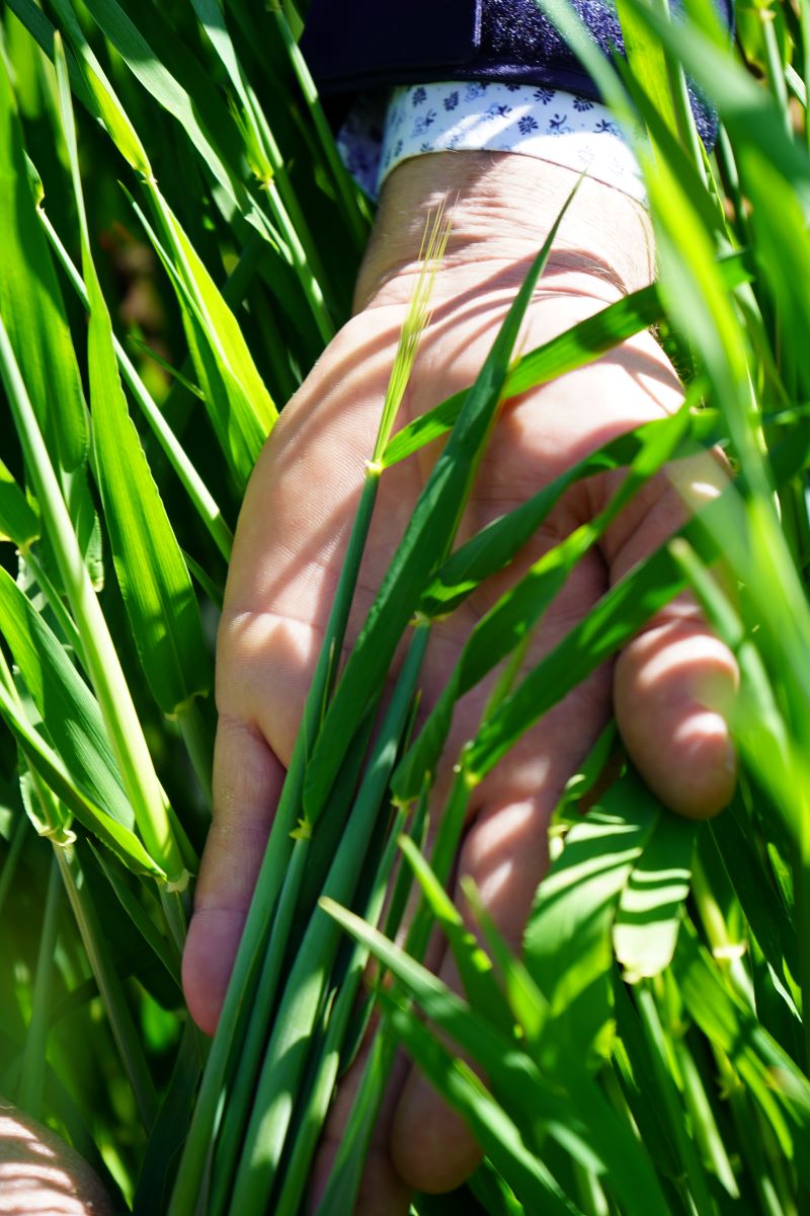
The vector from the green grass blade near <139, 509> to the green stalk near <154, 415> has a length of twenty-two millimetres.
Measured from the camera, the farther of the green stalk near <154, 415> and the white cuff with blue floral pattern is the white cuff with blue floral pattern.
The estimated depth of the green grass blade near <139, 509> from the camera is three hundred fifty-five millimetres.
